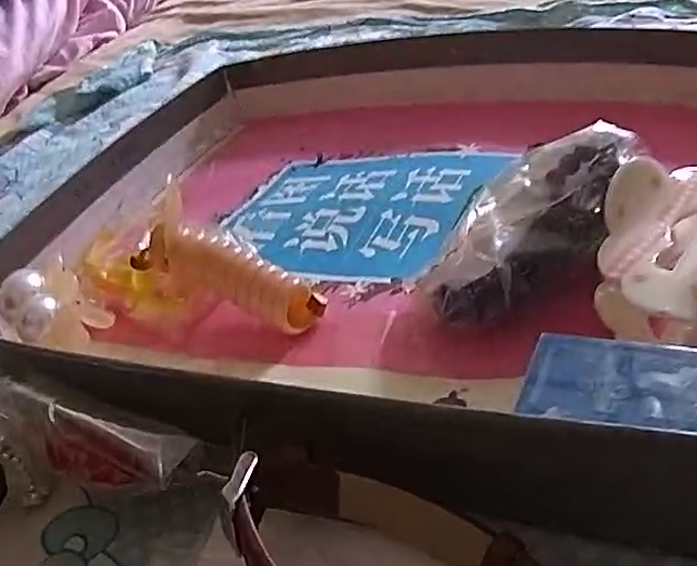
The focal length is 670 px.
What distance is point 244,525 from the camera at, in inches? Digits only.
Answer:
4.6
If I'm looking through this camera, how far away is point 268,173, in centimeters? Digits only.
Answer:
31.3
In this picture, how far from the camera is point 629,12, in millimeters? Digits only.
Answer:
371
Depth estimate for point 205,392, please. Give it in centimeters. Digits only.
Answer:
14.6
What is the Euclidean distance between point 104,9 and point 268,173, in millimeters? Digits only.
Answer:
818
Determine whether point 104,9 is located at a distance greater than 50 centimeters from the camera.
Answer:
yes
